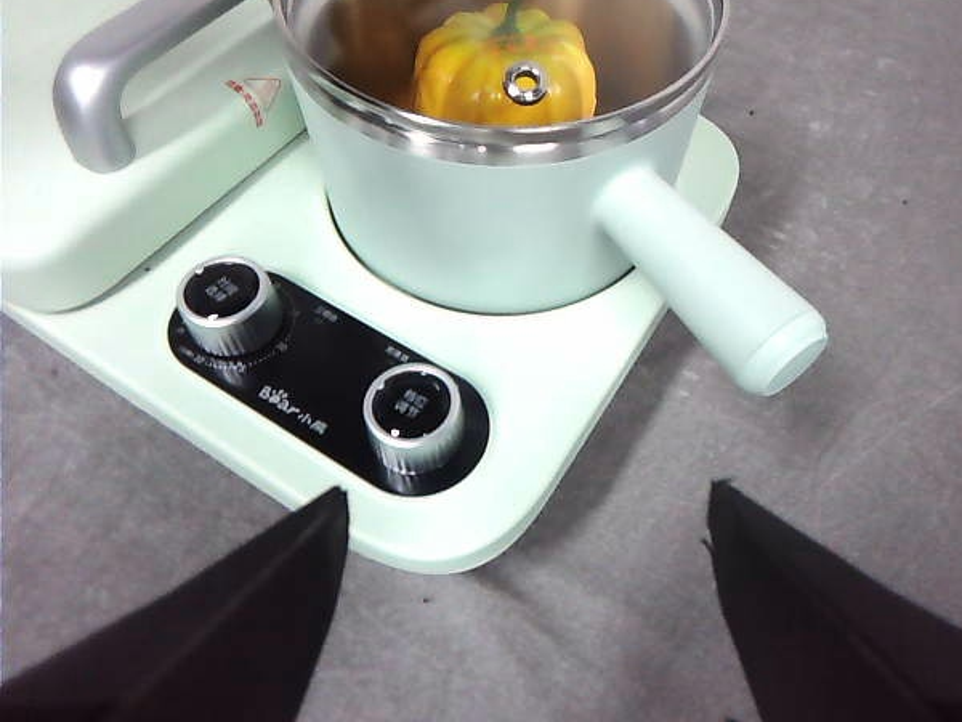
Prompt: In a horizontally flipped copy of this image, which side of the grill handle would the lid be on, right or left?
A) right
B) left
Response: B

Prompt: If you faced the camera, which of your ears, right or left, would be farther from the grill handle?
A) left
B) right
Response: A

